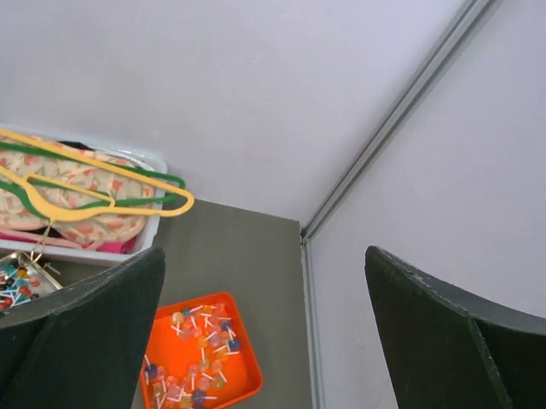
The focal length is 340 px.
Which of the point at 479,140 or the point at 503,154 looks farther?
the point at 479,140

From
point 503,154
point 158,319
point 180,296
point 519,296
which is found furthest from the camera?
point 180,296

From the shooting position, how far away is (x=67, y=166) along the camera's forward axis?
61.2 centimetres

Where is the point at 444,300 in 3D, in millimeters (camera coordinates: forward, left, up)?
(85, -44, -24)

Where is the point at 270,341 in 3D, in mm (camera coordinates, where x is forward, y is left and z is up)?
(672, 6, -270)

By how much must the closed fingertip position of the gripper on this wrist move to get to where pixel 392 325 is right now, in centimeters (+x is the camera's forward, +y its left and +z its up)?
(-3.3, -4.5, -2.1)

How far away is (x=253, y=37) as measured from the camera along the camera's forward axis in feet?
1.754

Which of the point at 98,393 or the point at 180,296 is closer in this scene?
the point at 98,393

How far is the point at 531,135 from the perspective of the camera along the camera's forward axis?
38.7 centimetres

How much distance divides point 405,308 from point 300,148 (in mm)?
628

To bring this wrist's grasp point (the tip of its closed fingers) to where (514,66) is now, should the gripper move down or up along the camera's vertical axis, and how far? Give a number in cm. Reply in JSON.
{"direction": "up", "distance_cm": 20.4}

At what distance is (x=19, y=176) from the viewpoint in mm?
567

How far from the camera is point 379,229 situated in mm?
617

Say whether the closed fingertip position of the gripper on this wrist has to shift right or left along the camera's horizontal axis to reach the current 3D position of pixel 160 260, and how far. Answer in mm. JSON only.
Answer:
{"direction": "left", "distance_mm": 44}

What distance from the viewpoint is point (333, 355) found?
661 mm

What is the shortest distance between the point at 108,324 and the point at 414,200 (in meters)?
0.529

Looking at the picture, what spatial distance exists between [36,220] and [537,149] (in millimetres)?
737

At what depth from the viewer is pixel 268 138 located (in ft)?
2.267

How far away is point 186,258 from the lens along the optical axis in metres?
0.720

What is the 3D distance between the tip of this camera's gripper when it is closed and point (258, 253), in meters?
0.652

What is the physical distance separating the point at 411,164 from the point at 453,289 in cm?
51.9

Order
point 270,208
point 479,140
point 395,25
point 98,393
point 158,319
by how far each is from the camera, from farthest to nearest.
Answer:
1. point 270,208
2. point 158,319
3. point 395,25
4. point 479,140
5. point 98,393

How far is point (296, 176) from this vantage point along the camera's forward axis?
0.777 m

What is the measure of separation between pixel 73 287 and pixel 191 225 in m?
0.695

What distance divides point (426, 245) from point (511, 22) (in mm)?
327

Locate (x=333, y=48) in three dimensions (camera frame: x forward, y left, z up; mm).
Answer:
(551, -100, 263)

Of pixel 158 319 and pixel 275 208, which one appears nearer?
pixel 158 319
